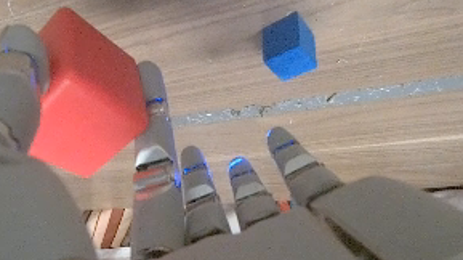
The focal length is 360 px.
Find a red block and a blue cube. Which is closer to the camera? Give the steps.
Red block: at (80, 95), depth ~ 12.6 cm
Blue cube: at (287, 44), depth ~ 21.5 cm
Depths: 12.6 < 21.5
Closer: red block
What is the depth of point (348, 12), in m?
0.217
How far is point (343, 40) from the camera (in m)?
0.238
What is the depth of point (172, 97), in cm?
31.1
